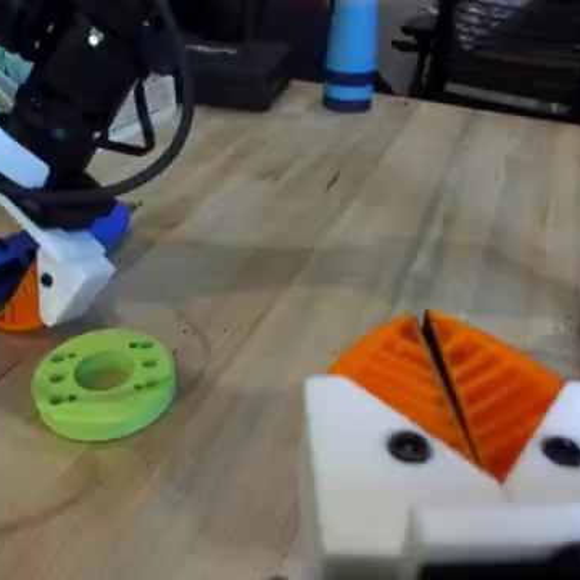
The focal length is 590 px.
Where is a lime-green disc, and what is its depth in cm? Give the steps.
Location: (103, 377)
Edge pixels: (33, 385), (174, 385)
Size in the image = 174 - 33 = 141 px
Physical size ≈ 8.9 cm
Depth = focal length × physical size / size in the image = 590 × 8.9 / 141 = 37.2 cm
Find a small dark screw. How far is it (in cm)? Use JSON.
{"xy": [408, 443], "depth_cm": 11.7}
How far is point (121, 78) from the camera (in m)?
0.363
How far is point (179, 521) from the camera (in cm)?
32.1
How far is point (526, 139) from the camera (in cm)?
80.6
